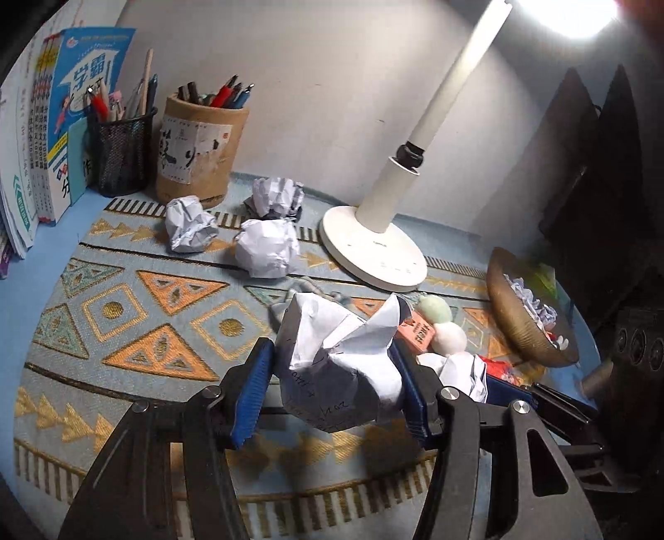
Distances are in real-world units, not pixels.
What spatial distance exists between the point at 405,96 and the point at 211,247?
0.322 m

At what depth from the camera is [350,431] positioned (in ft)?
0.529

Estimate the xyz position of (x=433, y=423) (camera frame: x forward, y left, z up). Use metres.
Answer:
(0.063, -0.031, -0.044)

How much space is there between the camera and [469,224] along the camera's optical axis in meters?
0.487

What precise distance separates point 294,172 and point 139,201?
0.219 metres

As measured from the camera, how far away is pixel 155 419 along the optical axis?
59 millimetres

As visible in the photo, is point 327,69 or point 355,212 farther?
point 355,212

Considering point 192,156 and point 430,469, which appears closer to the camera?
point 430,469

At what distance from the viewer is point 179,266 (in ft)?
0.660

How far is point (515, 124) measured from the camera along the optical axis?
12.49 inches

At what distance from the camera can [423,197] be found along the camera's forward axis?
0.420 meters

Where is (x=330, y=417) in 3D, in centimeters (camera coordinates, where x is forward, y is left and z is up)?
(9.3, 0.0, -5.7)

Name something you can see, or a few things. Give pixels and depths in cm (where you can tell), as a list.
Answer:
- mesh pen cup [120,154]
- patterned mat [125,324]: 14.2 cm
- brown pen holder [199,156]: 21.4 cm
- brown bowl [515,320]: 28.8 cm
- crumpled paper ball [336,370]: 8.3 cm

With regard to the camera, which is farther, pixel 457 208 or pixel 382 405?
pixel 457 208

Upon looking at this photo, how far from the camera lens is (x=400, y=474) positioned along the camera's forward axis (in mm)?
144

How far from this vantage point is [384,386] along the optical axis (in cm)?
8.0

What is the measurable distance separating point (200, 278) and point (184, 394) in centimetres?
10.3

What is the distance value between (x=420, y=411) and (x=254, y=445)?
0.382 ft
